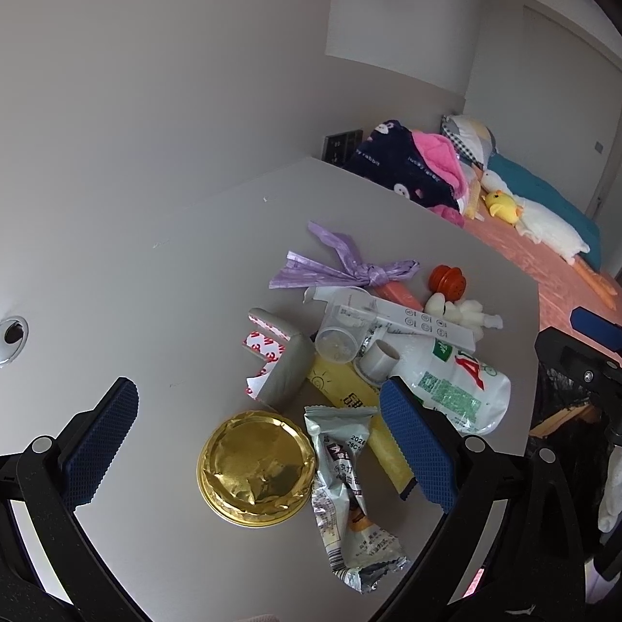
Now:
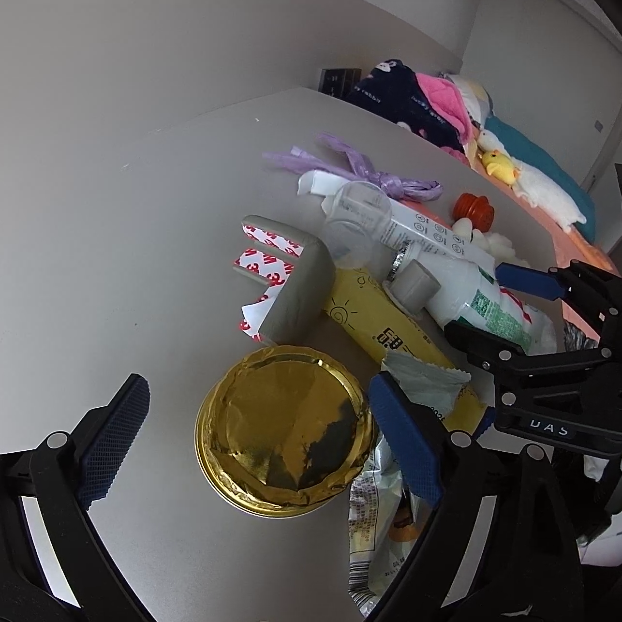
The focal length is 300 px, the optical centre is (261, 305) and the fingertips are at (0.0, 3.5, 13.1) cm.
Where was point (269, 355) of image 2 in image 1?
[250, 416]
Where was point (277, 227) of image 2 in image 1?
[273, 320]
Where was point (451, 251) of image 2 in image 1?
[419, 330]
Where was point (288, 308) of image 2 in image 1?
[277, 381]
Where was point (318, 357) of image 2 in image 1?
[282, 421]
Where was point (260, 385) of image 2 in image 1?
[242, 434]
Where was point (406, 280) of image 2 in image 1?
[371, 358]
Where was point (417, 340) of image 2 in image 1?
[375, 402]
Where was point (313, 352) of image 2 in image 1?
[279, 418]
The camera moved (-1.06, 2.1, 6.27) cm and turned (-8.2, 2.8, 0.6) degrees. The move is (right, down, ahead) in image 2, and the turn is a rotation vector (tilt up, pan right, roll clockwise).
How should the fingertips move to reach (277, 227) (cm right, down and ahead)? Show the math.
In image 1: (273, 320)
Lens distortion: small
Without the rotation = (273, 320) rotated by (8.2, -2.8, -0.6) degrees = (258, 277)
Parallax in y = 277 - 227 = 50 px
Pixels from centre = 277 - 305 = -28 px
Depth = (focal length * move down - pixels from centre * move ahead) / parallax = (300 * 2.1 - (-28) * 6.27) / 50 = (630 - (-175.56)) / 50 = 805.56 / 50 = 16.1 cm
Right of the camera = (x - centre x) * depth / focal length = (277 - 261) * 16.1 / 300 = 0.9 cm
Down from the camera = (y - centre y) * depth / focal length = (227 - 305) * 16.1 / 300 = -4.2 cm
Offset = (right, down, depth) - fingertips = (0.9, -4.2, 16.1) - (0.0, 3.5, 13.1) = (0.9, -7.7, 3.0) cm
If I closed now, would that point be between the fingertips? no
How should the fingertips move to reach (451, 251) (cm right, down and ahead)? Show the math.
In image 1: (419, 330)
Lens distortion: too large to triangulate
Estimated depth ~ 18.2 cm
Right of the camera ~ 13.7 cm
Down from the camera ~ -3.9 cm
Offset = (right, down, depth) - fingertips = (13.7, -3.9, 18.2) - (0.0, 3.5, 13.1) = (13.7, -7.4, 5.1) cm
If I closed now, would that point be between the fingertips? no
